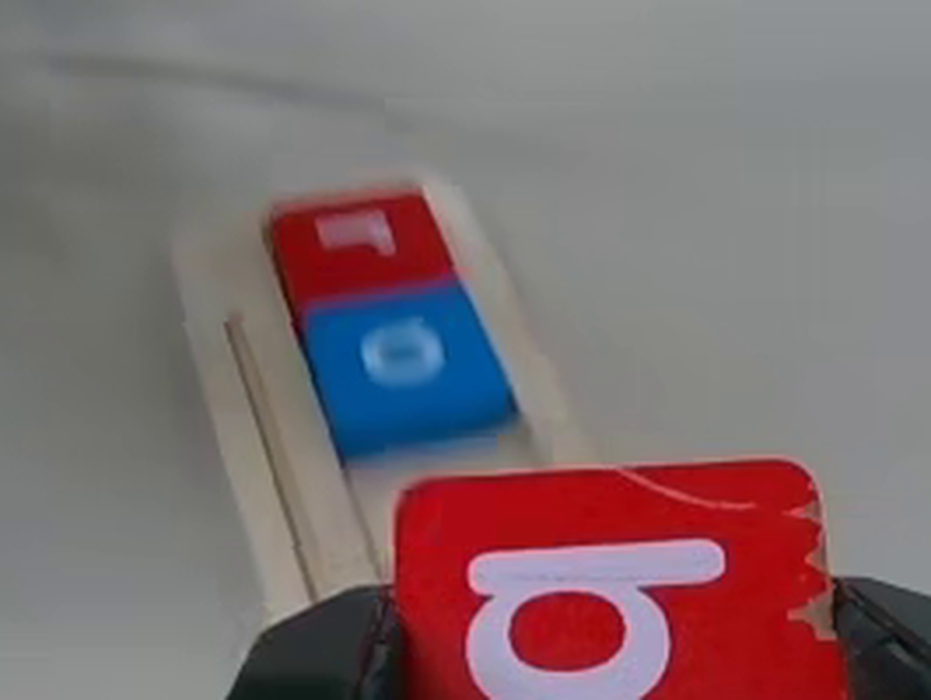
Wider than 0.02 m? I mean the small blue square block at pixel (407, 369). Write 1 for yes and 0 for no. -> 1
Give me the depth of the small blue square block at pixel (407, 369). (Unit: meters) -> 0.246 m
